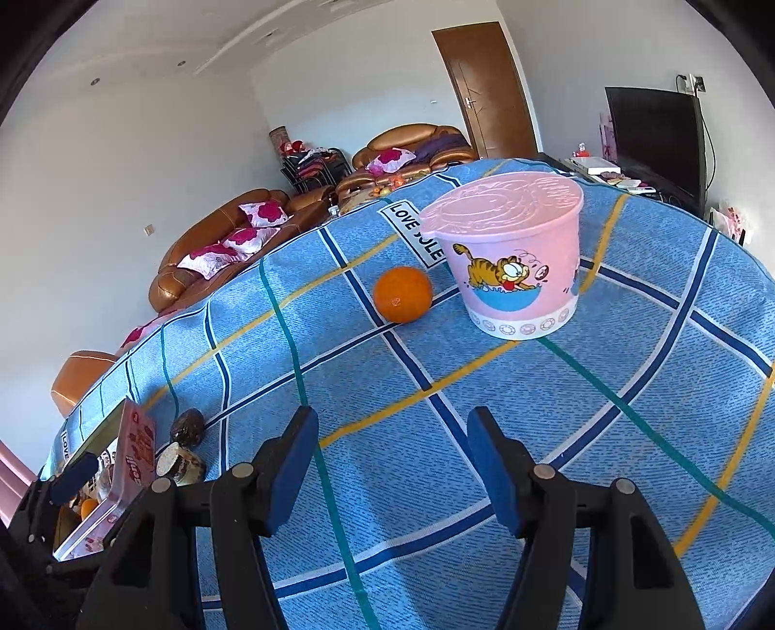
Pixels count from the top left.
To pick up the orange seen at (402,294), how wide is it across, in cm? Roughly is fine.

5 centimetres

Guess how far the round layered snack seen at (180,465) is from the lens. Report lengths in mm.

160 millimetres

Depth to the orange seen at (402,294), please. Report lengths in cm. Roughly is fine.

22 centimetres

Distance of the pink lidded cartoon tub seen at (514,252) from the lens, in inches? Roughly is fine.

5 inches

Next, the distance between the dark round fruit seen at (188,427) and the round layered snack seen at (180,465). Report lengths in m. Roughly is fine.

0.04 metres

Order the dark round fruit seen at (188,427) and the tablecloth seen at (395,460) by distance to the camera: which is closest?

the tablecloth

